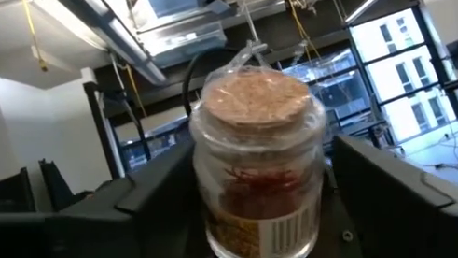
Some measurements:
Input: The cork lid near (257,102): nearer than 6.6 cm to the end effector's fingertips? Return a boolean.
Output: True
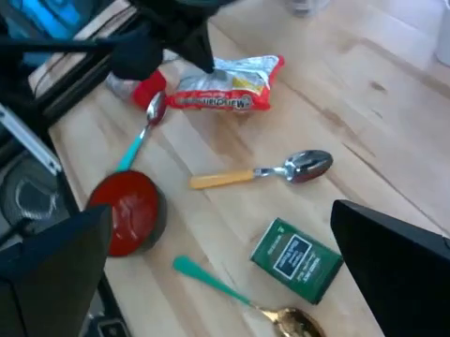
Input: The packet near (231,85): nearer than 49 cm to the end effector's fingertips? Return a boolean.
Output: True
